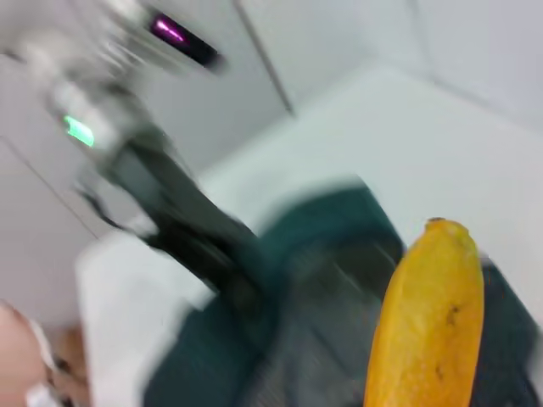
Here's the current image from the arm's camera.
Comparing the surface at <85, 244> and the surface at <433, 176>, the more distant object is the surface at <85, 244>.
As the crow flies, the surface at <433, 176> to the surface at <520, 52> is 16.5 cm.
Measured from the camera, the surface at <529, 190> is 54.3 cm away.
From where the picture was taken, the surface at <292, 68> is about 123.4 cm away.
The surface at <411, 138> is at a depth of 68.6 cm.
